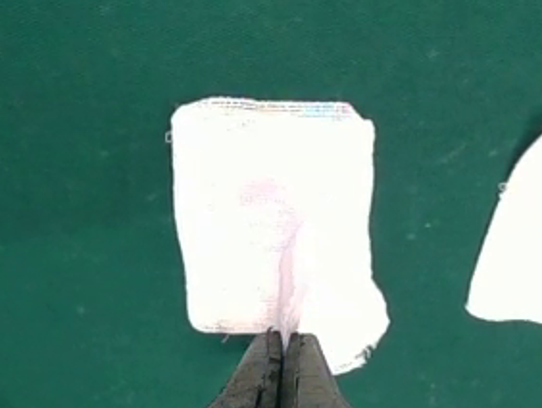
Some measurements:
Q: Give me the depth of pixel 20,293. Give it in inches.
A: roughly 7.7 inches
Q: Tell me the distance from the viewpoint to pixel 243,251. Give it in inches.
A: roughly 7.6 inches
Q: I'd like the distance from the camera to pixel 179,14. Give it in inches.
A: roughly 6.5 inches
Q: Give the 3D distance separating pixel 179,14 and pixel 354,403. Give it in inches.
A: roughly 4.9 inches
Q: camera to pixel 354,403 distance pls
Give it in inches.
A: roughly 8.8 inches
